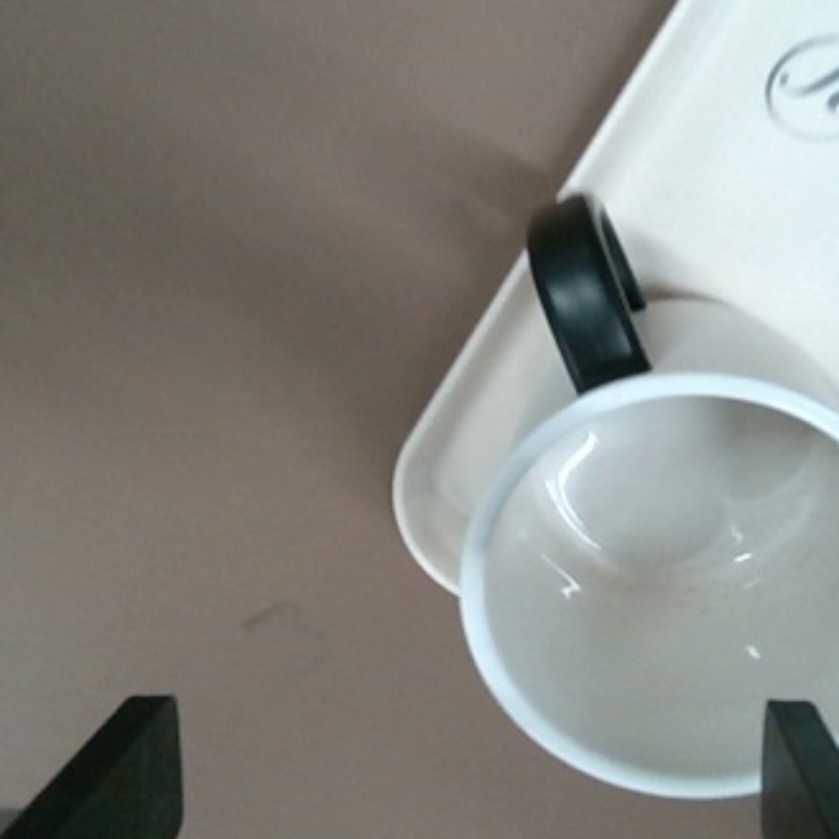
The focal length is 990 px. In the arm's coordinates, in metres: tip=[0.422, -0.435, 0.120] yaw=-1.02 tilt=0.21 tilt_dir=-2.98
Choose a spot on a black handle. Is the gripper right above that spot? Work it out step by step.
Black handle: pixel (590, 294)
Going straight down, the gripper lands at: (498, 630)
Gap right in the image ≈ 0.019 m
Gap up in the image ≈ 0.068 m
Image right, in the arm's axes = (cos(yaw), sin(yaw)) = (cos(-1.02), sin(-1.02)) = (0.523, -0.852)
Image up, in the arm's axes = (-sin(yaw), cos(yaw)) = (0.852, 0.523)
Move = gap right × image right + gap up × image up = 0.019 × (0.523, -0.852) + 0.068 × (0.852, 0.523) = (0.068, 0.019) m
New position = tip + move = (0.422, -0.435) + (0.068, 0.019) = (0.490, -0.416) m
Length of the move = √(0.068² + 0.019²) = 0.071 m
Lined up (within 0.02 m)? 0.071 ≥ 0.02, so no
